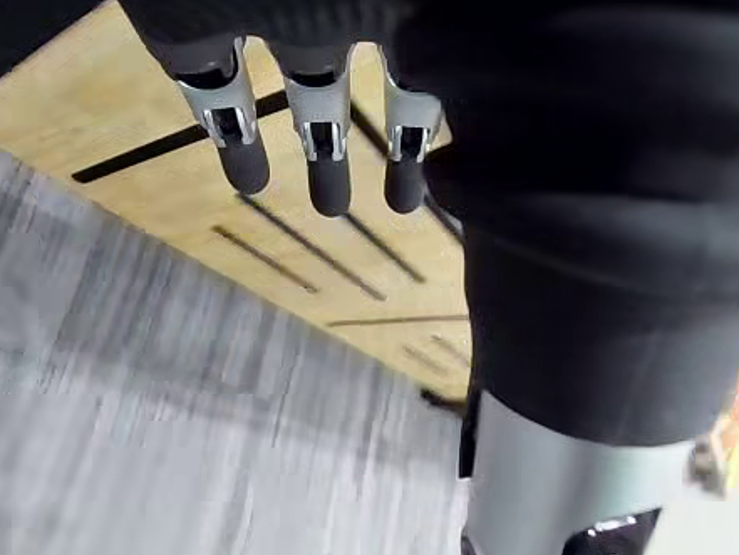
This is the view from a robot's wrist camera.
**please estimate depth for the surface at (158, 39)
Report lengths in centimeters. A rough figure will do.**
11

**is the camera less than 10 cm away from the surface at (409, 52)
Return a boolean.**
true

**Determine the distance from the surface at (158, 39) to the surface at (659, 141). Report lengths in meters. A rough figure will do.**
0.10

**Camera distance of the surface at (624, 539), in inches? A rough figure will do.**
3

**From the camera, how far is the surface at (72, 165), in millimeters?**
661

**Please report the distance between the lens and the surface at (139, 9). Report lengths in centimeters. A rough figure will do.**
10

